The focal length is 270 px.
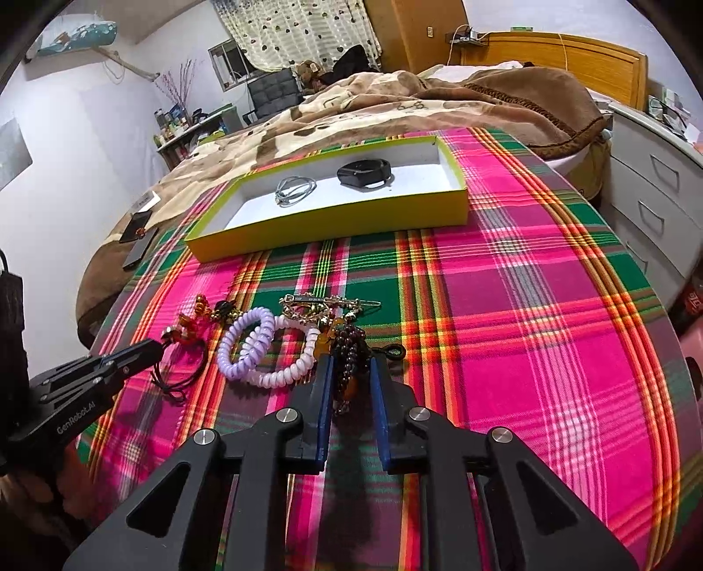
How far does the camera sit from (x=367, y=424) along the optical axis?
0.122 m

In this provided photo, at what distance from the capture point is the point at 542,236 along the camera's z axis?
17.2 cm

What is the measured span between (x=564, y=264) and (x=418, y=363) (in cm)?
13.3

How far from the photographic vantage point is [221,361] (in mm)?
158

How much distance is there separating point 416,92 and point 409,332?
130.5 centimetres

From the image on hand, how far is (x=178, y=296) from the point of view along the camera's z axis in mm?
244

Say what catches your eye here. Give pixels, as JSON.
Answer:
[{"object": "dark bead bracelet", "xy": [350, 347]}]

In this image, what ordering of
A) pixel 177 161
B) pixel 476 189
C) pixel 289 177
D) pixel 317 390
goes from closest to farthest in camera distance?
pixel 317 390
pixel 476 189
pixel 289 177
pixel 177 161

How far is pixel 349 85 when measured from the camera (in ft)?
3.631

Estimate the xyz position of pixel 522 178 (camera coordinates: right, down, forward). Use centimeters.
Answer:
(19.0, -12.8, 23.2)

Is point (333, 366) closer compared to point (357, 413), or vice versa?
point (333, 366)

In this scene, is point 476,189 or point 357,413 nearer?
point 357,413

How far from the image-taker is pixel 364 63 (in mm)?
1808

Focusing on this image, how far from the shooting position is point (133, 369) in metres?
0.142

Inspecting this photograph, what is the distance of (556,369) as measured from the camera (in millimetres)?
109

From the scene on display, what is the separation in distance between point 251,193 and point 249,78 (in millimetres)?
2578

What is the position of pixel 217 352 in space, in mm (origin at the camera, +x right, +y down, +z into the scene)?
(-90, 40, 167)

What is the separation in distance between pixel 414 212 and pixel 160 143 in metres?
2.733
